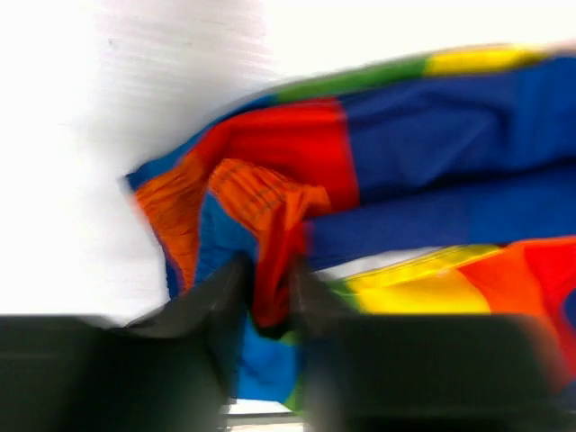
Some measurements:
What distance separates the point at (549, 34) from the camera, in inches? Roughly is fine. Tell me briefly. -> Around 6 inches.
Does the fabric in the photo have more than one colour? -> Yes, the fabric has more than one colour.
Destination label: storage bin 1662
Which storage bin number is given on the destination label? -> The destination label gives storage bin number 1662.
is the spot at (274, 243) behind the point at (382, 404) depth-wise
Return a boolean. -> True
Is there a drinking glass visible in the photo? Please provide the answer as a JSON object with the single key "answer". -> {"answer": "no"}
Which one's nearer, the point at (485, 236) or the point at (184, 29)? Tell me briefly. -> Should be the point at (184, 29).
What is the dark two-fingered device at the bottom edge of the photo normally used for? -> Gripping and holding objects
